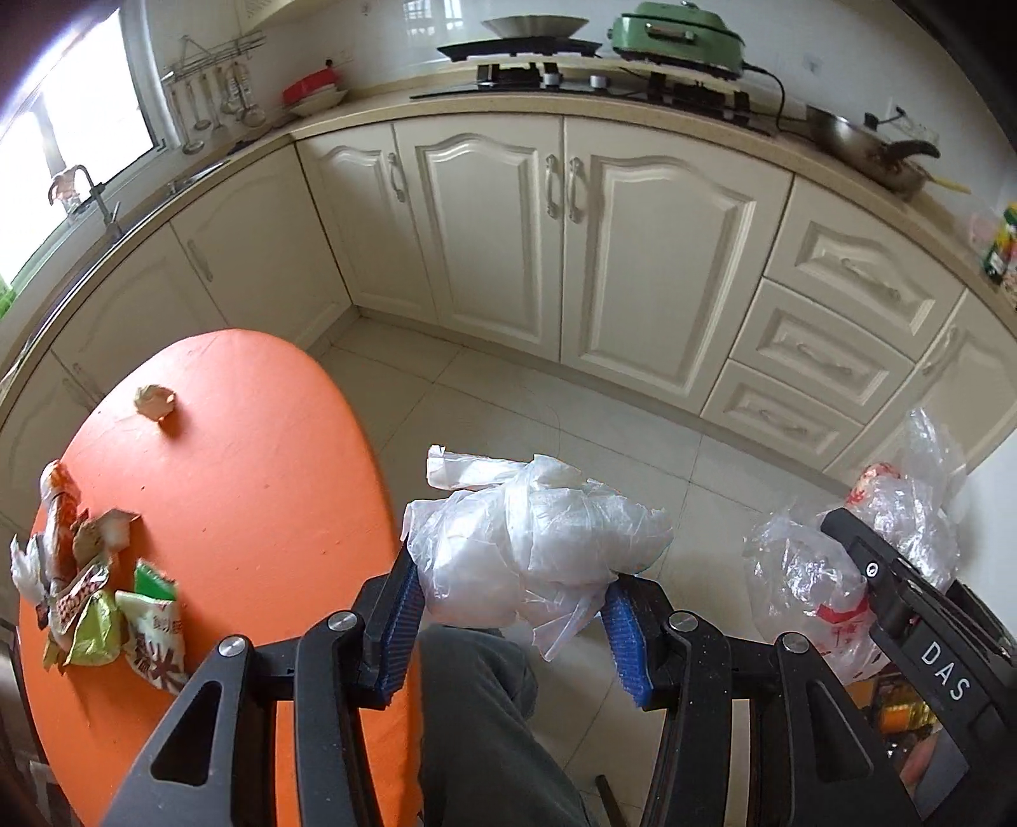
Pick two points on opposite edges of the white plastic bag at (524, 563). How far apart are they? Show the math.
Physical span ≈ 4.9 cm
Edges: (503, 626), (560, 462)
Span in the image = √((560 - 503)² + (626 - 462)²) = 174 px
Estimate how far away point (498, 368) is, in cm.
121.8
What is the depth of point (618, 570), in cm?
9.6
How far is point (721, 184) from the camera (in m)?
0.506
